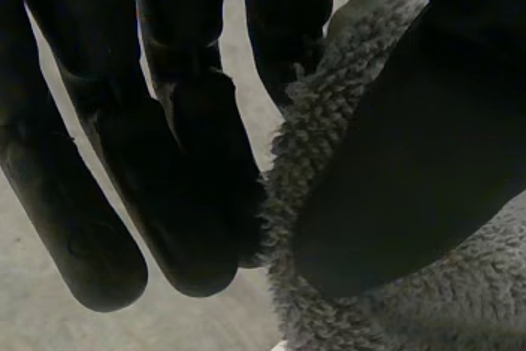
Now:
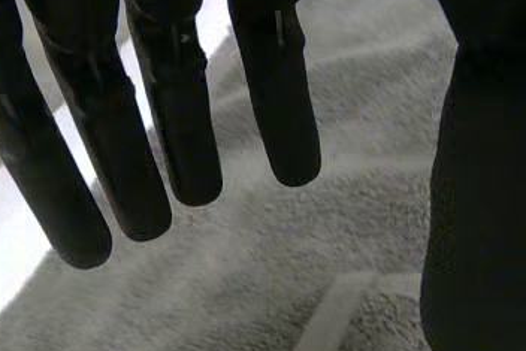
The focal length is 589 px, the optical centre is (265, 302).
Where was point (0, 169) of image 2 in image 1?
out of view
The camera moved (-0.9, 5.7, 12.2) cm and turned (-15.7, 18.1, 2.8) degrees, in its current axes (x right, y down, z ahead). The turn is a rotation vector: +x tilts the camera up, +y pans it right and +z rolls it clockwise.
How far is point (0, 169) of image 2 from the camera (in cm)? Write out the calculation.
Match in image 1: out of view, so can't triangulate
Depth ≈ 61.7 cm
